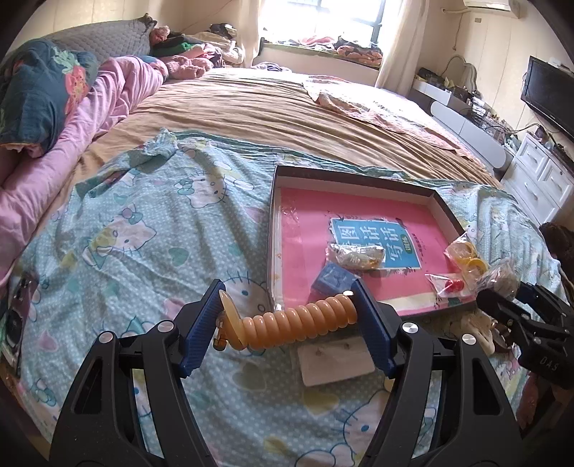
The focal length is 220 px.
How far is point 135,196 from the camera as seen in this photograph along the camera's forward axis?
0.924ft

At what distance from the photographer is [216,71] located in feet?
3.83

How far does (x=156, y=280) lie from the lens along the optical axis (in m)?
0.20

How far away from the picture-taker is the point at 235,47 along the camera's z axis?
5.146 feet

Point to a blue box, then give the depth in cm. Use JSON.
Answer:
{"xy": [334, 278], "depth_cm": 20.2}

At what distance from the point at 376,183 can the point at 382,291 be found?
0.19 m

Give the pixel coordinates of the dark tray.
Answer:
(273, 252)

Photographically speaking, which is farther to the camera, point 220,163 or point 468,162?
point 468,162

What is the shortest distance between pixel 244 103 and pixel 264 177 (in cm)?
45.0

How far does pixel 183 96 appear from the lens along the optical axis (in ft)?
2.26

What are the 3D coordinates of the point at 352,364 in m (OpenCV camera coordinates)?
(0.056, 0.115, 0.158)

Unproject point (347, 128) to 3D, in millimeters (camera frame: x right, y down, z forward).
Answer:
(173, -289, 571)

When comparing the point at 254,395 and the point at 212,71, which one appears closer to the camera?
the point at 254,395

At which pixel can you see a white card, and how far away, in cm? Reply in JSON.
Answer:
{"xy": [335, 361], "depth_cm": 16.2}

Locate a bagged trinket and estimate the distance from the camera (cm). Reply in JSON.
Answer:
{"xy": [355, 255], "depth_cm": 22.9}

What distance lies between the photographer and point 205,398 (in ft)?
0.42

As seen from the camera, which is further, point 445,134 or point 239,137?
point 445,134

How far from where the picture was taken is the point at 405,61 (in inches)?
70.13

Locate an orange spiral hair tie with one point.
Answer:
[294, 323]

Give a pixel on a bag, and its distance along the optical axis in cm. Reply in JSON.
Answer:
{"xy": [466, 257], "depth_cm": 23.8}

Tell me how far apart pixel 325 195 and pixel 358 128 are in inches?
15.01

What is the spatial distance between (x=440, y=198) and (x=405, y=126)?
0.55 meters

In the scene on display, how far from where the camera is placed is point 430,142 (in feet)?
2.12
